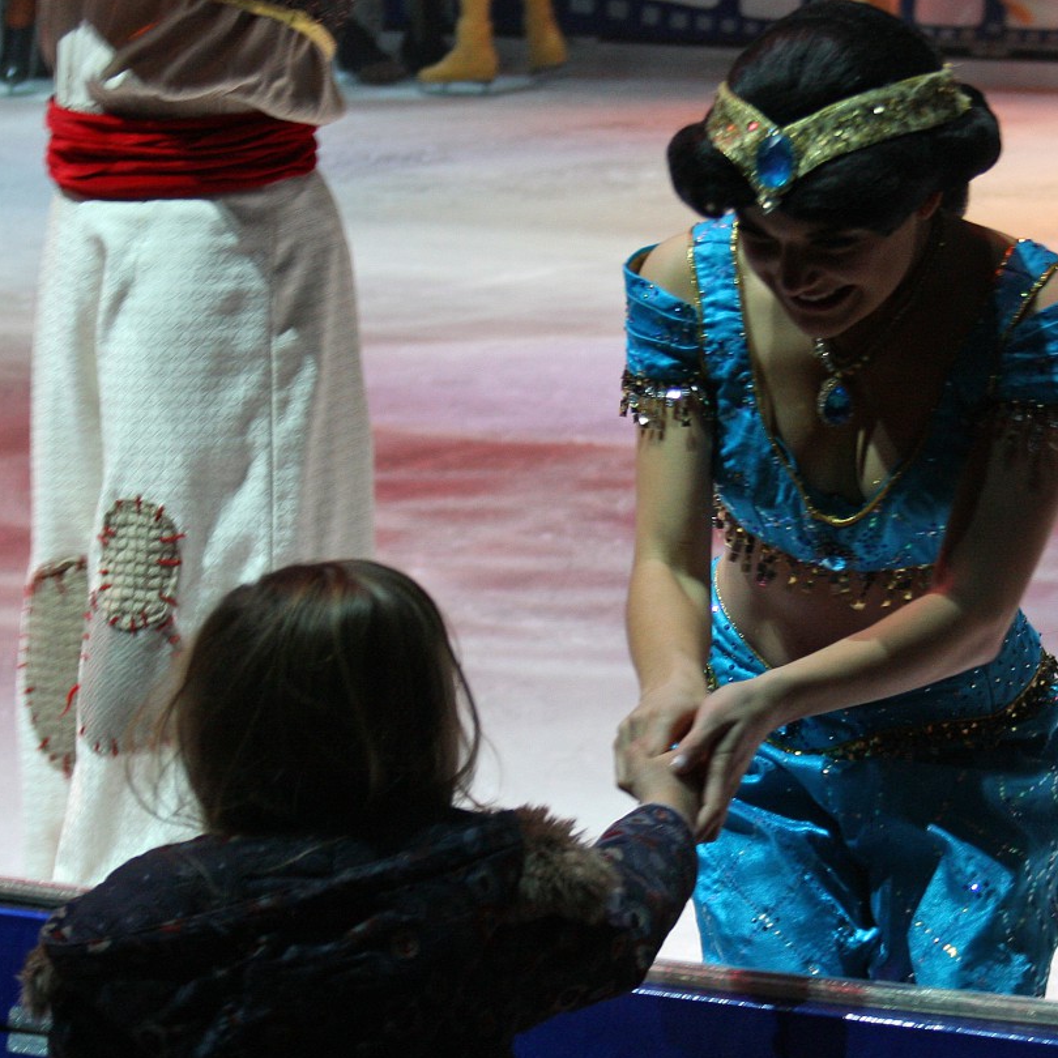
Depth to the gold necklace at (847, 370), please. ~2.62 m.
